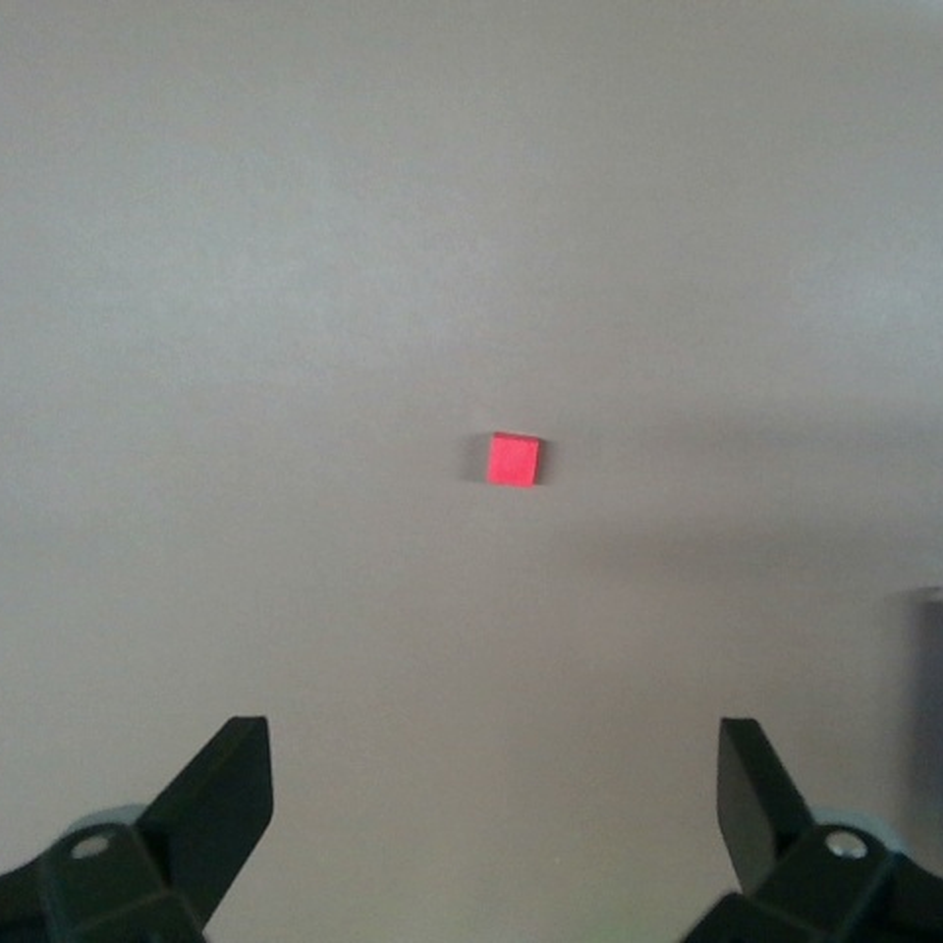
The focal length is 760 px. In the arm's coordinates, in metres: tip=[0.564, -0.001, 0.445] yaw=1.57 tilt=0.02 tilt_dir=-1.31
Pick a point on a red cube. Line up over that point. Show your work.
Red cube: at (515, 460)
Spot straight below the gripper: (543, 509)
Offset right in the picture ≈ -0.019 m
Offset up in the picture ≈ 0.039 m
Picture right, in the arm's axes = (cos(yaw), sin(yaw)) = (cos(1.57), sin(1.57)) = (0.001, 1.000)
Picture up, in the arm's axes = (-sin(yaw), cos(yaw)) = (-1.000, 0.001)
Move = offset right × picture right + offset up × picture up = -0.019 × (0.001, 1.000) + 0.039 × (-1.000, 0.001) = (-0.039, -0.019) m
New position = tip + move = (0.564, -0.001) + (-0.039, -0.019) = (0.525, -0.020) m
Length of the move = √((-0.039)² + (-0.019)²) = 0.043 m
Lined up already (within 0.02 m)? 0.043 ≥ 0.02, so no
